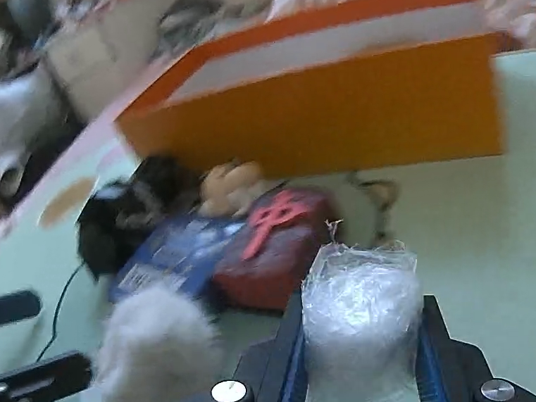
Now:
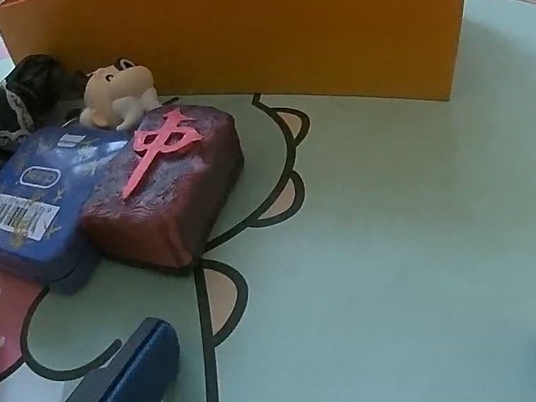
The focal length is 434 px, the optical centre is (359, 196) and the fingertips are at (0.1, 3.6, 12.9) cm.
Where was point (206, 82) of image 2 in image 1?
[304, 167]
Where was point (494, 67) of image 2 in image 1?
out of view
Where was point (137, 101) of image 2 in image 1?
[248, 192]
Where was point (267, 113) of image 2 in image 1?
[357, 188]
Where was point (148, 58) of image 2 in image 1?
[255, 153]
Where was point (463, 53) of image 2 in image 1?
[515, 110]
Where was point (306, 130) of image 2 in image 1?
[397, 196]
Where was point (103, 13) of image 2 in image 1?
[209, 116]
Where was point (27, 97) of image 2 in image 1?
[153, 190]
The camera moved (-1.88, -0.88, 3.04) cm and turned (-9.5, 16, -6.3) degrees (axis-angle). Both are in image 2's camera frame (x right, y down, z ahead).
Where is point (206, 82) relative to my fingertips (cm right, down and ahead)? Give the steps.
Same point in image 1: (304, 167)
Lens distortion: too large to triangulate
Depth by eye ≈ 18.1 cm
Right of the camera ≈ -6.9 cm
Down from the camera ≈ -5.1 cm
Offset = (right, down, depth) - fingertips = (-6.9, -5.1, 18.1) - (0.1, 3.6, 12.9) = (-7.0, -8.7, 5.2) cm
Between the fingers? no
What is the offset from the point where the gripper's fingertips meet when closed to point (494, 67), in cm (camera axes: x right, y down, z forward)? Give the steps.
Same point in image 1: out of view, so can't triangulate
Depth by eye ≈ 20.1 cm
Right of the camera ≈ 6.7 cm
Down from the camera ≈ -6.4 cm
Offset = (right, down, depth) - fingertips = (6.7, -6.4, 20.1) - (0.1, 3.6, 12.9) = (6.6, -10.0, 7.2) cm
Between the fingers? no
